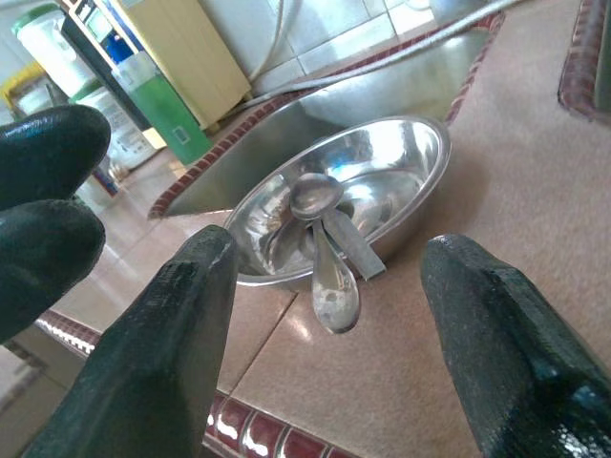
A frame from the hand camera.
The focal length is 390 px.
**Question:** What is the distance between the camera and the bowl at (391, 153)?
A) 0.338 m
B) 0.230 m
C) 0.157 m
**Answer:** B)

**Question:** In this picture, how far from the camera is the point at (494, 197)?
A) 0.045 m
B) 0.023 m
C) 0.175 m
D) 0.089 m
**Answer:** C)

**Question:** I'd like the distance from the camera to the point at (379, 378).
A) 0.066 m
B) 0.132 m
C) 0.266 m
D) 0.535 m
**Answer:** B)

**Question:** I'd like the distance from the camera to the point at (471, 59).
A) 0.190 m
B) 0.288 m
C) 0.437 m
D) 0.125 m
**Answer:** C)

**Question:** The point at (431, 432) is how far from the camera?
A) 0.058 m
B) 0.109 m
C) 0.206 m
**Answer:** B)

**Question:** For this photo, is the point at (423, 173) or the point at (295, 366) closer to the camera?
A) the point at (423, 173)
B) the point at (295, 366)
**Answer:** B)

**Question:** Could you work out the distance between the bowl at (391, 153) and the point at (295, 366)?
A) 0.607 m
B) 1.278 m
C) 0.288 m
D) 0.137 m
**Answer:** D)

